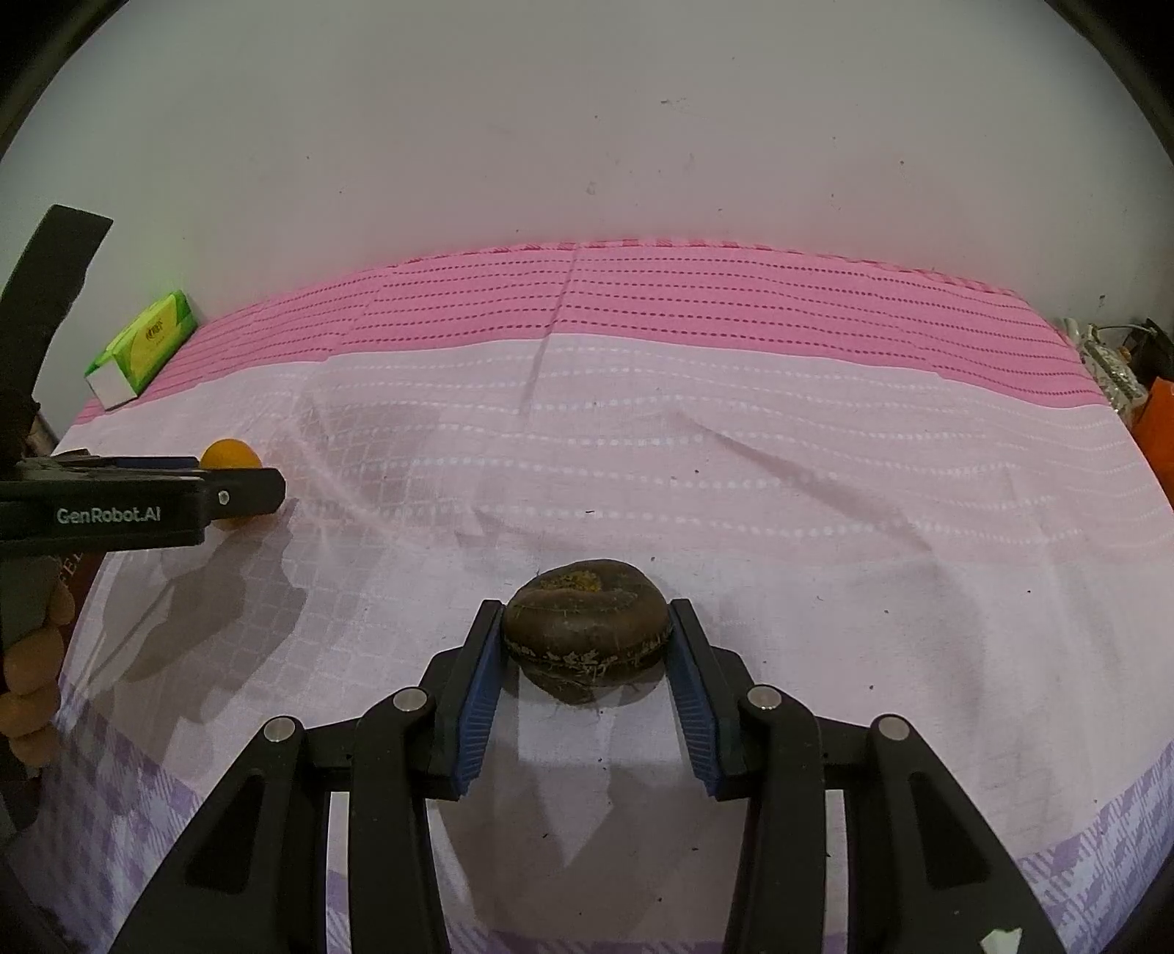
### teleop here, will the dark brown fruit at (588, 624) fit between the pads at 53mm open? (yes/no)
Yes.

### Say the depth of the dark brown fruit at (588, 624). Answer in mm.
About 97mm.

